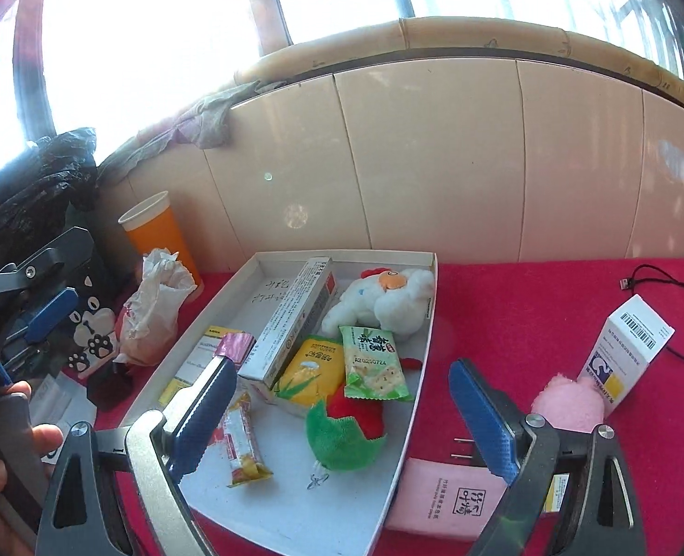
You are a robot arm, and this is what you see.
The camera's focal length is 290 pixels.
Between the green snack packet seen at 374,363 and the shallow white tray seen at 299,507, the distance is 126 mm.
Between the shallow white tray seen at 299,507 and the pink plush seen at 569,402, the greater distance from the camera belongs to the shallow white tray.
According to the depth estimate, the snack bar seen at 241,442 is 187 mm from the camera.
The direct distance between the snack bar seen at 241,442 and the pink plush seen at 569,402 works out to 241 mm.
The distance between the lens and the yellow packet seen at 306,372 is 222 mm.
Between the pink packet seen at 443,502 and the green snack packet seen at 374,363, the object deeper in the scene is the green snack packet.
